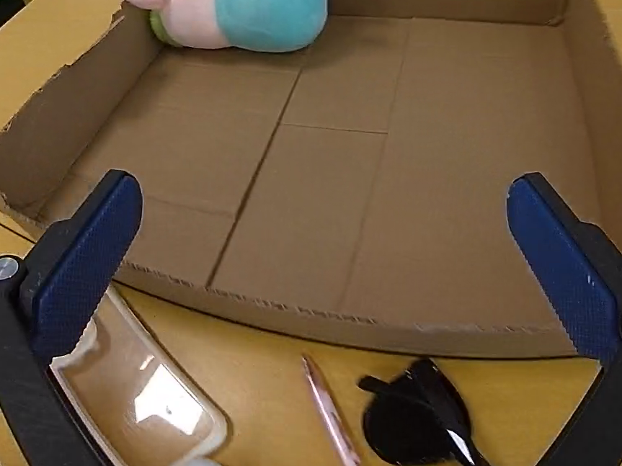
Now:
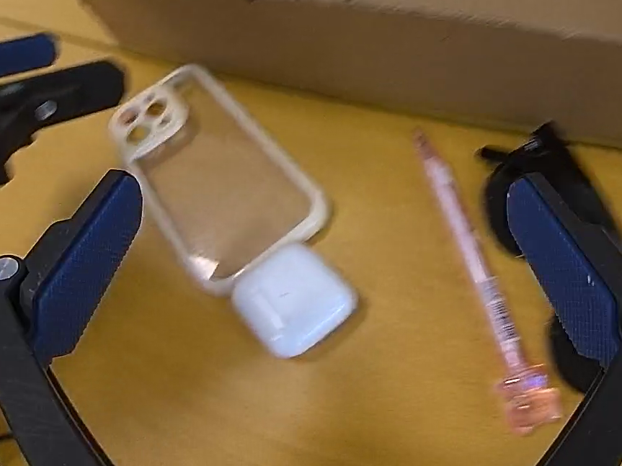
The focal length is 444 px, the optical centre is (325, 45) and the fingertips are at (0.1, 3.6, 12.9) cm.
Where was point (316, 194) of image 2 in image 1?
[215, 414]
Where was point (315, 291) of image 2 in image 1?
out of view
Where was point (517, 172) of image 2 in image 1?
[396, 402]
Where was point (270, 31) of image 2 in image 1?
[154, 283]
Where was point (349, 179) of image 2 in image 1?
[245, 402]
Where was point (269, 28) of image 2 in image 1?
[152, 282]
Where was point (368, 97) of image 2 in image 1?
[256, 327]
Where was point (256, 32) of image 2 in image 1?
[142, 281]
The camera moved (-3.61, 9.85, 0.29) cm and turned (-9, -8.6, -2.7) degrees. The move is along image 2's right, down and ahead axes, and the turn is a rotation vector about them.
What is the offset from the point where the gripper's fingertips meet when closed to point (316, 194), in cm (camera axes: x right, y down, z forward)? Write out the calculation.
In image 1: (215, 414)
Lens distortion: too large to triangulate
Depth ≈ 20.8 cm
Right of the camera ≈ -0.4 cm
Down from the camera ≈ 7.3 cm
From the fingertips = (right, down, depth) − fingertips = (-0.4, 7.3, 20.8) − (0.1, 3.6, 12.9) = (-0.5, 3.7, 7.9) cm
Between the fingers? no
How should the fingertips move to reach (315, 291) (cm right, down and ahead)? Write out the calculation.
In image 1: out of view, so can't triangulate
Depth ≈ 16.3 cm
Right of the camera ≈ -0.4 cm
Down from the camera ≈ 10.1 cm
From the fingertips = (right, down, depth) − fingertips = (-0.4, 10.1, 16.3) − (0.1, 3.6, 12.9) = (-0.5, 6.5, 3.4) cm
Between the fingers? no
